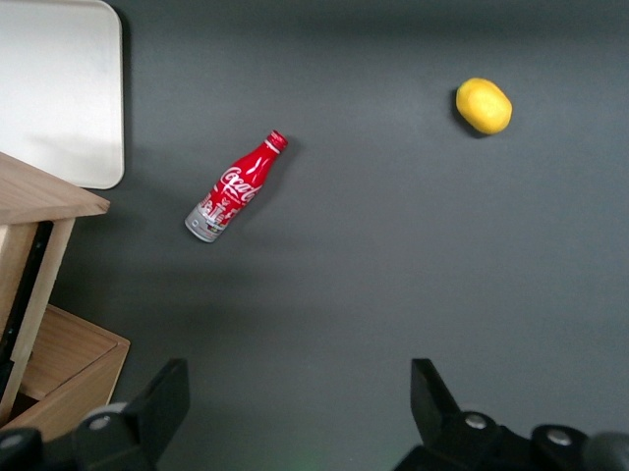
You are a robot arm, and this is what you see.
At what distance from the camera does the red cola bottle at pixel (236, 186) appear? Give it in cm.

approximately 53.4 centimeters

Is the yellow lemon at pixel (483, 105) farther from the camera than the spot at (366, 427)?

nope

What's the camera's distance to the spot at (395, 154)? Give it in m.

approximately 0.562 meters

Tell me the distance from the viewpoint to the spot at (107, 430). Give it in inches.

approximately 3.7 inches

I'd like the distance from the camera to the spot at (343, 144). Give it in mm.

approximately 564 millimeters

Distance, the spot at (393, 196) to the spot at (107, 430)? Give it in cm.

approximately 51.9 centimeters

